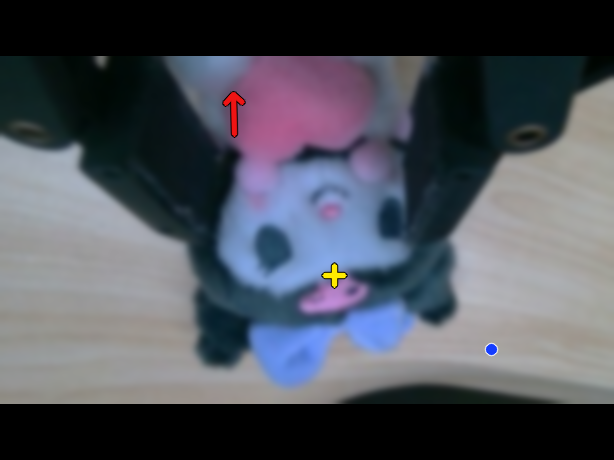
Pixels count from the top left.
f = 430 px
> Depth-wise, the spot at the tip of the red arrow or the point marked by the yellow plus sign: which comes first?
the spot at the tip of the red arrow
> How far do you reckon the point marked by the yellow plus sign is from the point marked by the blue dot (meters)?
0.114 m
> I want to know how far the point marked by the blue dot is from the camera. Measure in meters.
0.189 m
